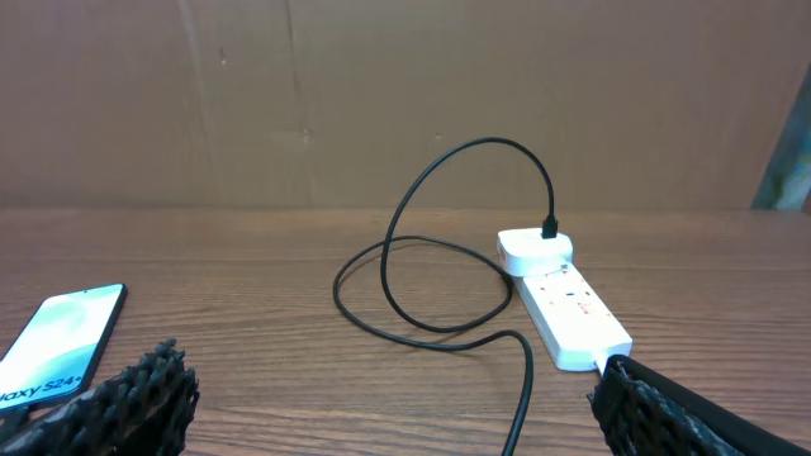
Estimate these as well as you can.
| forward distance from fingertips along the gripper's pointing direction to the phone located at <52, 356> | 19.6 cm |
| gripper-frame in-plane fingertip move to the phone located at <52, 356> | 30.0 cm left; 17.4 cm down |
